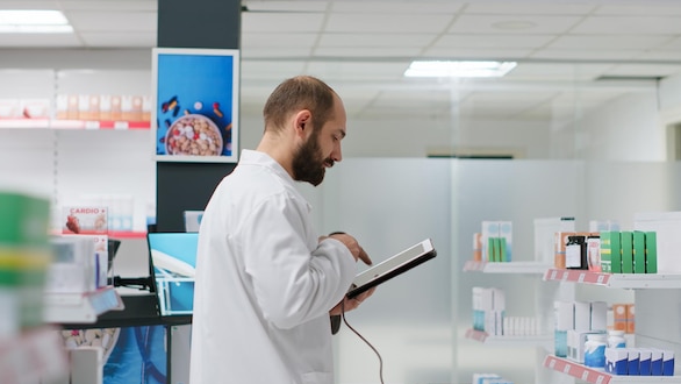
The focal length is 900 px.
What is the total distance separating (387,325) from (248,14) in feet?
7.88

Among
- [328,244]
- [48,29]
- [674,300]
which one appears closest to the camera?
[328,244]

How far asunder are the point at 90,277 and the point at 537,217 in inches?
212

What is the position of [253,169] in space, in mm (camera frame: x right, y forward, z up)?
(-211, 2206, 55)

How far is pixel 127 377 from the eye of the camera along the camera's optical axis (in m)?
3.11

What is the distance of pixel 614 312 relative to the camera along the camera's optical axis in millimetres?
5823

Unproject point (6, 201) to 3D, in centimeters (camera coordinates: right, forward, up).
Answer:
(-38, 104, -1)

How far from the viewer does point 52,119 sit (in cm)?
659

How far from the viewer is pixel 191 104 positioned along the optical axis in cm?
462

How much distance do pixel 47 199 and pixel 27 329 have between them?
195mm

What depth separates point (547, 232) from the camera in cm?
538

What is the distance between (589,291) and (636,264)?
321cm

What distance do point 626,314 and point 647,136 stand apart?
178cm

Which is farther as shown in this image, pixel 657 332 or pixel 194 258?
pixel 657 332

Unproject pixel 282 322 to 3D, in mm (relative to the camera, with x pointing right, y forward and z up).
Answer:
(-131, 2063, -298)

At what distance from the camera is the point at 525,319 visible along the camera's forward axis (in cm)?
552

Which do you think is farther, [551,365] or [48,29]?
[48,29]

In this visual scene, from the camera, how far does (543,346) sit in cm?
530

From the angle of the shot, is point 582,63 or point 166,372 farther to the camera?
point 582,63

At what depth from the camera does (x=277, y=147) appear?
2.26 m

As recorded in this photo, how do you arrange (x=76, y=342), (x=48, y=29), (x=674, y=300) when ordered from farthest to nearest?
1. (x=48, y=29)
2. (x=674, y=300)
3. (x=76, y=342)

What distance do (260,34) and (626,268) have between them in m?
3.54

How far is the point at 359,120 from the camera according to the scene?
6569 millimetres
